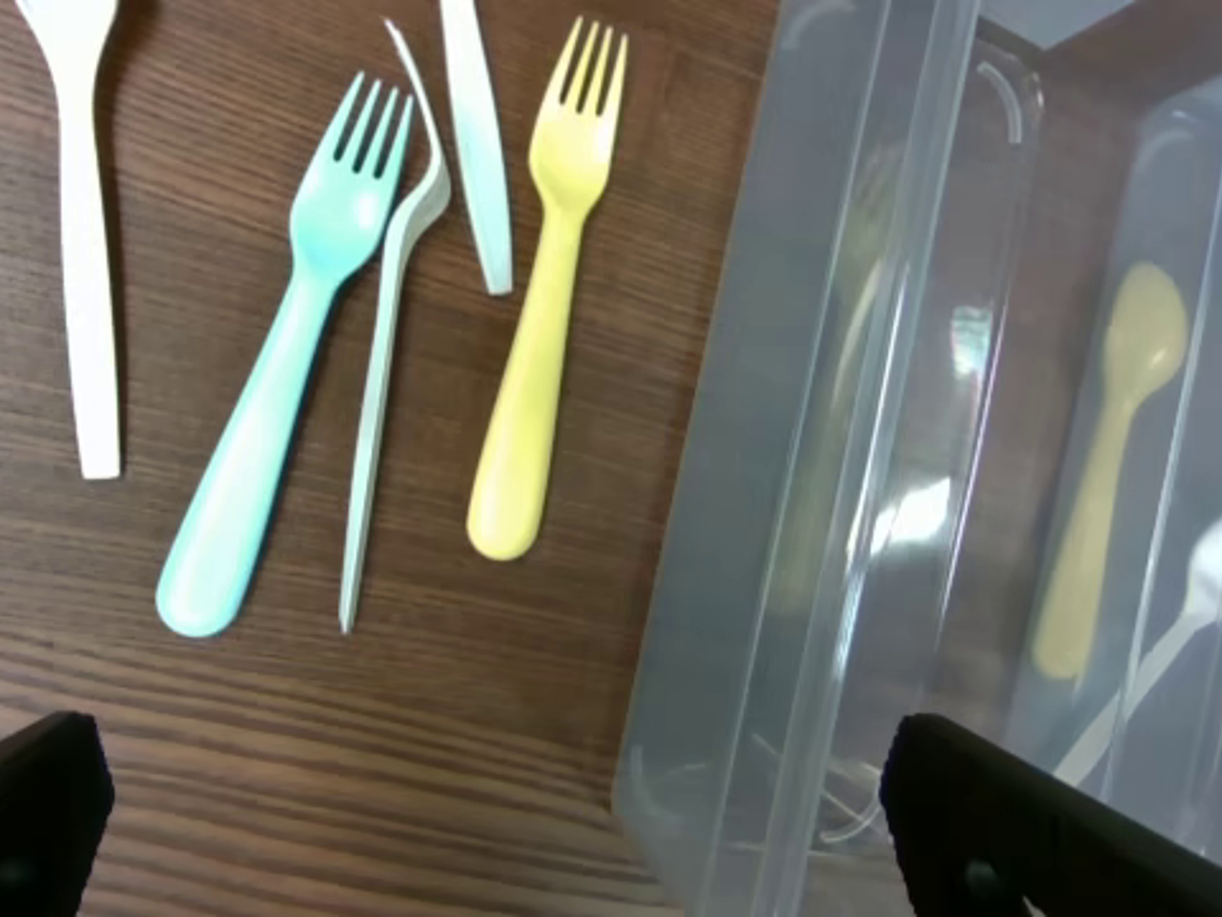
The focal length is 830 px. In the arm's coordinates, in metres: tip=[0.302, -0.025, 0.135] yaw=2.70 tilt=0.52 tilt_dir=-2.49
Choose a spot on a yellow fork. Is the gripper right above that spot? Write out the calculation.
Yellow fork: pixel (571, 149)
Spot straight below the gripper: (364, 577)
Gap right in the picture ≈ 0.059 m
Gap up in the picture ≈ 0.128 m
Picture right, in the arm's axes = (cos(yaw), sin(yaw)) = (cos(2.70), sin(2.70)) = (-0.904, 0.427)
Picture up, in the arm's axes = (-sin(yaw), cos(yaw)) = (-0.427, -0.904)
Move = gap right * picture right + gap up * picture up = 0.059 * (-0.904, 0.427) + 0.128 * (-0.427, -0.904) = (-0.108, -0.091) m
Target = tip + move = (0.302, -0.025) + (-0.108, -0.091) = (0.194, -0.116) m
Distance to move = sqrt((-0.108)^2 + (-0.091)^2) = 0.141 m
Lined up (within 0.02 m)? 0.141 >= 0.02, so no
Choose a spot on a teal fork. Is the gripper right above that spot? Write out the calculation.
Teal fork: pixel (344, 192)
Spot straight below the gripper: (364, 577)
Gap right in the picture ≈ -0.008 m
Gap up in the picture ≈ 0.108 m
Picture right, in the arm's axes = (cos(yaw), sin(yaw)) = (cos(2.70), sin(2.70)) = (-0.904, 0.427)
Picture up, in the arm's axes = (-sin(yaw), cos(yaw)) = (-0.427, -0.904)
Move = gap right * picture right + gap up * picture up = -0.008 * (-0.904, 0.427) + 0.108 * (-0.427, -0.904) = (-0.039, -0.101) m
Target = tip + move = (0.302, -0.025) + (-0.039, -0.101) = (0.263, -0.126) m
Distance to move = sqrt((-0.039)^2 + (-0.101)^2) = 0.108 m
Lined up (within 0.02 m)? 0.108 >= 0.02, so no
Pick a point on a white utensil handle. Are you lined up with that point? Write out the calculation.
White utensil handle: pixel (85, 255)
Spot straight below the gripper: (364, 577)
Gap right in the picture ≈ -0.075 m
Gap up in the picture ≈ 0.086 m
Picture right, in the arm's axes = (cos(yaw), sin(yaw)) = (cos(2.70), sin(2.70)) = (-0.904, 0.427)
Picture up, in the arm's axes = (-sin(yaw), cos(yaw)) = (-0.427, -0.904)
Move = gap right * picture right + gap up * picture up = -0.075 * (-0.904, 0.427) + 0.086 * (-0.427, -0.904) = (0.031, -0.110) m
Target = tip + move = (0.302, -0.025) + (0.031, -0.110) = (0.333, -0.135) m
Distance to move = sqrt(0.031^2 + (-0.110)^2) = 0.114 m
Lined up (within 0.02 m)? 0.114 >= 0.02, so no
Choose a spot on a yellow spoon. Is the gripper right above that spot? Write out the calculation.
Yellow spoon: pixel (1144, 347)
Spot straight below the gripper: (364, 577)
Gap right in the picture ≈ 0.288 m
Gap up in the picture ≈ 0.080 m
Picture right, in the arm's axes = (cos(yaw), sin(yaw)) = (cos(2.70), sin(2.70)) = (-0.904, 0.427)
Picture up, in the arm's axes = (-sin(yaw), cos(yaw)) = (-0.427, -0.904)
Move = gap right * picture right + gap up * picture up = 0.288 * (-0.904, 0.427) + 0.080 * (-0.427, -0.904) = (-0.295, 0.051) m
Target = tip + move = (0.302, -0.025) + (-0.295, 0.051) = (0.007, 0.026) m
Distance to move = sqrt((-0.295)^2 + 0.051^2) = 0.299 m
Lined up (within 0.02 m)? 0.299 >= 0.02, so no
